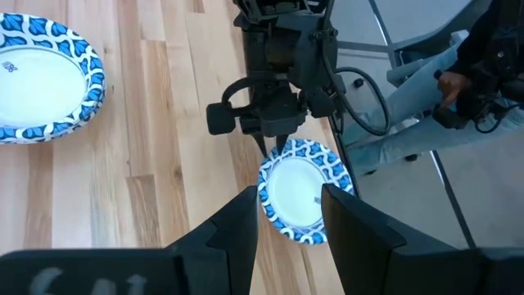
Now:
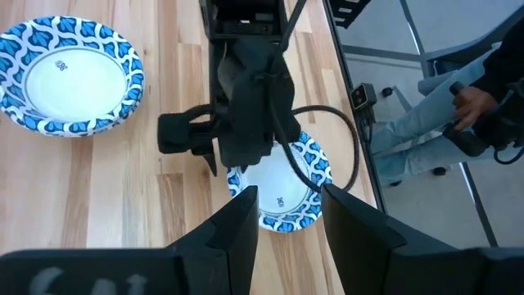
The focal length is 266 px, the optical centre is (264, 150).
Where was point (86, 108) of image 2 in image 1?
[39, 113]
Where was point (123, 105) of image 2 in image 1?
[83, 106]
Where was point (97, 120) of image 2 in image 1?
[55, 123]
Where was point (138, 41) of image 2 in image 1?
[97, 39]
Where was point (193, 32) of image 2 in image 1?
[156, 28]
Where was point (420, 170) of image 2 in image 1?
[394, 158]
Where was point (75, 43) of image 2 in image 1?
[24, 42]
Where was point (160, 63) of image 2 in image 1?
[123, 61]
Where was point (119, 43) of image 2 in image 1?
[74, 41]
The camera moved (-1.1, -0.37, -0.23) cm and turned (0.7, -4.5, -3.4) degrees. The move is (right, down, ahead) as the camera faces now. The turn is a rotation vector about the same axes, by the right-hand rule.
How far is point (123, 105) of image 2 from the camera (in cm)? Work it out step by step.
Match in image 1: (83, 106)
Lens distortion: small
With the camera's turn undone = (83, 106) rotated by (-0.7, 4.5, 3.4) degrees = (115, 102)
Parallax in x = 115 - 123 = -8 px, too small to triangulate
Depth ~ 38.4 cm
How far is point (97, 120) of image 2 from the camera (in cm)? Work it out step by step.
Match in image 1: (55, 123)
Lens distortion: small
With the camera's turn undone = (55, 123) rotated by (-0.7, 4.5, 3.4) degrees = (89, 117)
Parallax in x = 89 - 97 = -8 px, too small to triangulate
Depth ~ 36.0 cm
